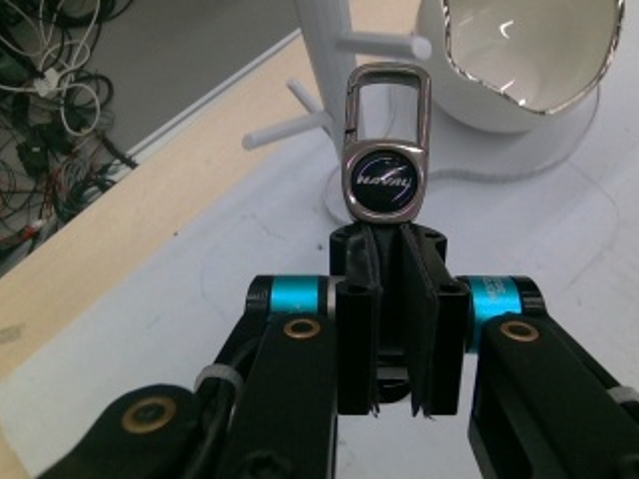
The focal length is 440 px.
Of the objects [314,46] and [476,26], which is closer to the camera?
[314,46]

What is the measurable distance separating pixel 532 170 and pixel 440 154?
0.233ft

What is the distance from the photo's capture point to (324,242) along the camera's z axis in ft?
1.13

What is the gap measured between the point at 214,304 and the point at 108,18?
1363 millimetres

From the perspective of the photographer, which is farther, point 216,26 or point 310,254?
point 216,26

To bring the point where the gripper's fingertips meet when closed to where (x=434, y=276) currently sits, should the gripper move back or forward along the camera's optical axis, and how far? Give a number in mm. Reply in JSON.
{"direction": "back", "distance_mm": 28}

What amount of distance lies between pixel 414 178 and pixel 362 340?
53mm

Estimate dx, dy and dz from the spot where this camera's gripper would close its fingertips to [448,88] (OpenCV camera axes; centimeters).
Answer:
(7.3, -11.1, 18.0)

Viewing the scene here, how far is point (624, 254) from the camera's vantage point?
1.018 ft

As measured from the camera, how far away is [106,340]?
1.144 ft

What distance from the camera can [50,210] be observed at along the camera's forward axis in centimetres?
116.1

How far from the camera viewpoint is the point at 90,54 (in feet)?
4.31

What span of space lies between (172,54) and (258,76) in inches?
40.04

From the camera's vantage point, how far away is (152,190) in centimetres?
40.0

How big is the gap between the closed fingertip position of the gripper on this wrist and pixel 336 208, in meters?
0.23

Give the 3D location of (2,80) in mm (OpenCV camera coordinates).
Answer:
(-867, -436, 1228)

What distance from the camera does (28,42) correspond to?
1.29m

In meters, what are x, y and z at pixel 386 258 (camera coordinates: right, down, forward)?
(0.016, 0.005, 0.105)

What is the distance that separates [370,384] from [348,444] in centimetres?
24.9

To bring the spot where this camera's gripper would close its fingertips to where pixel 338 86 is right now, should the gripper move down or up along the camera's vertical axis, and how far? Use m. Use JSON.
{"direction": "up", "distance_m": 0.076}

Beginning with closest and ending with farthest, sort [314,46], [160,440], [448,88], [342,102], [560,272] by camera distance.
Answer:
[160,440]
[314,46]
[342,102]
[448,88]
[560,272]

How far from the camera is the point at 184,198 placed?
0.39 metres

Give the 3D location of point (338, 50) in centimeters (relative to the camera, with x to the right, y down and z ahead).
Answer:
(0.8, -7.6, 17.4)

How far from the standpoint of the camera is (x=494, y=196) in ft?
1.10

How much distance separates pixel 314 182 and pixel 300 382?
0.31 m

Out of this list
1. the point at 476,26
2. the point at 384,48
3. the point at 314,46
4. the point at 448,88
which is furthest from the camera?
the point at 476,26
